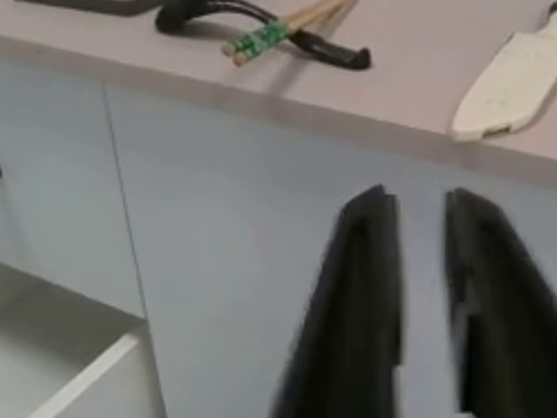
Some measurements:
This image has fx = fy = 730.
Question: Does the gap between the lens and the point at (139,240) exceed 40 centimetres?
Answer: yes

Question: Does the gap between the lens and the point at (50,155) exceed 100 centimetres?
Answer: no

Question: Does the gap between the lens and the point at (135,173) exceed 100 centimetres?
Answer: no

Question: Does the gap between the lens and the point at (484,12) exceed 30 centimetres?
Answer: yes

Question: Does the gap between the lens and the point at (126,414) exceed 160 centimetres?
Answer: no

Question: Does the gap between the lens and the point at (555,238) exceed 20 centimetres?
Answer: yes

